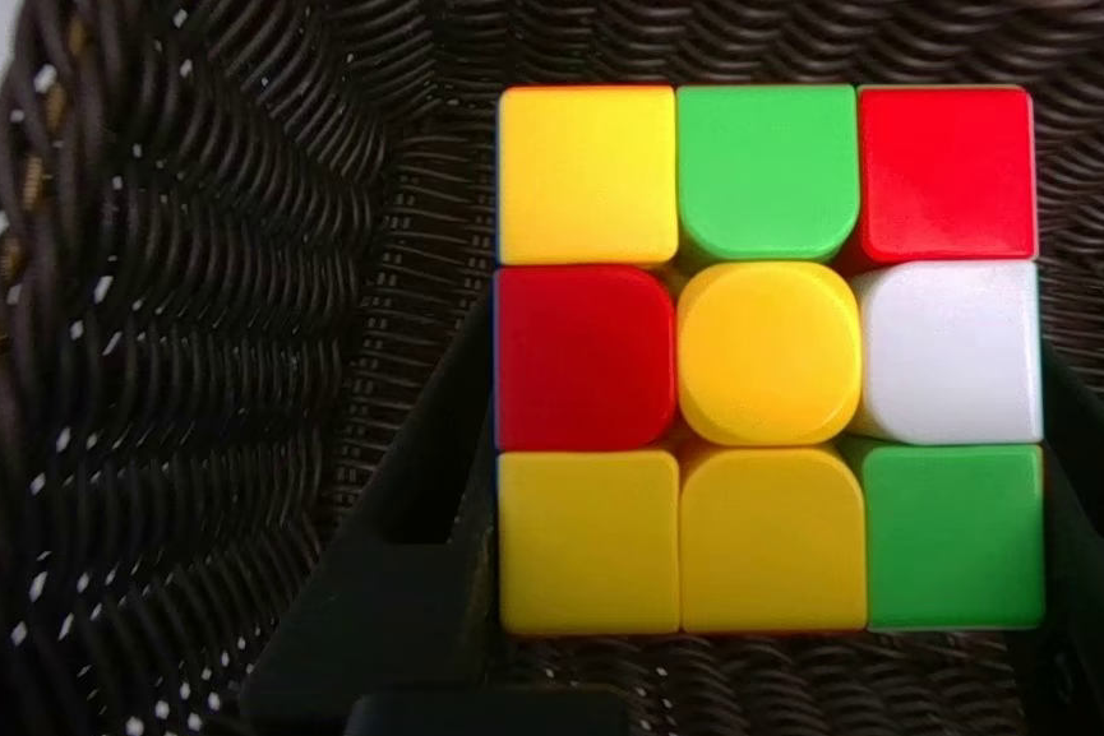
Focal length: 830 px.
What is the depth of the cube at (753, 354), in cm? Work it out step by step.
Actual size ≈ 1.8 cm
Edge pixels: (677, 354), (862, 354)
Apparent size = 862 - 677 = 185 px
Distance from the camera = focal length × actual size / apparent size = 830 × 1.8 / 185 = 8.1 cm
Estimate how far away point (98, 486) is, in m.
0.140
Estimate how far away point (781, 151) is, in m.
0.082
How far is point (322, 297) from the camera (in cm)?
20.2
